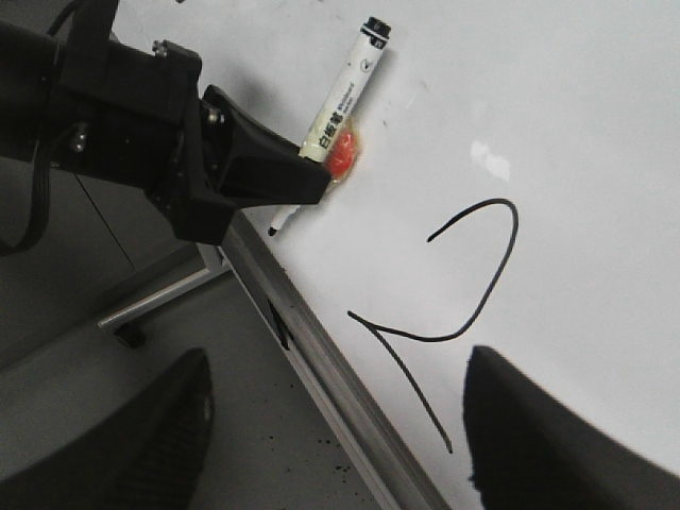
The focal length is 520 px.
Operator: Estimate the distance between the camera and point (577, 87). Measure in meters.
Robot: 0.222 meters
Operator: What's the range from the camera to point (107, 318)? Measure in meters.
Robot: 1.306 meters
Operator: What's the distance from my viewpoint to point (325, 279)? Measure in meters.
Robot: 0.313 meters
Operator: Give the depth of point (519, 333) relative to the camera. Measure in meters.
Robot: 0.231 meters
Operator: Which has the larger depth value, point (215, 166) or point (240, 211)?
Robot: point (240, 211)
Operator: Is the camera more than 0.3 meters away from point (68, 140)?
Robot: no
Operator: what is distance between point (68, 140) and point (519, 333)
Measure in meters.
Robot: 0.211 meters
